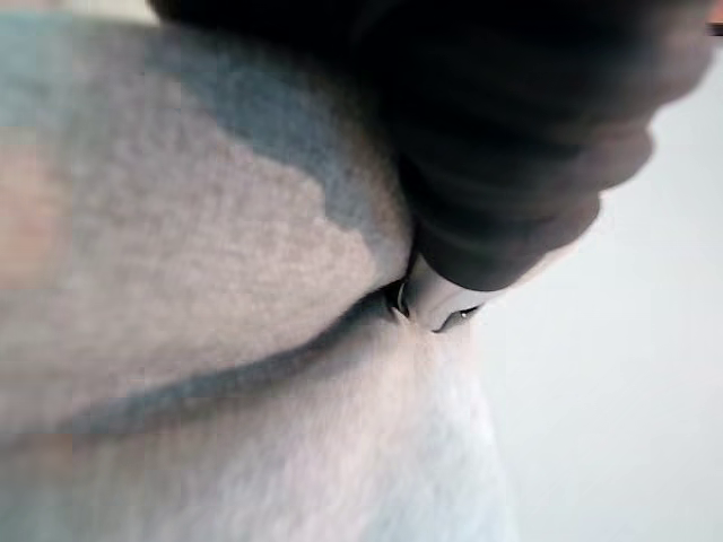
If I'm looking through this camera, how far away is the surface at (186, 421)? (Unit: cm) 6.8cm.
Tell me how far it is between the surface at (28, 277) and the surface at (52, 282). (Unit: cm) Around 2.1cm.
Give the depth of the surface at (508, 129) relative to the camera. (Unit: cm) Roughly 6.3cm from the viewpoint.
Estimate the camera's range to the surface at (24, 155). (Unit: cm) The surface at (24, 155) sits about 6.5cm away.
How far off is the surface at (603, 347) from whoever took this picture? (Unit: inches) 25.0in, roughly.
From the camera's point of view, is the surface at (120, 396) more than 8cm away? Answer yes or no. No
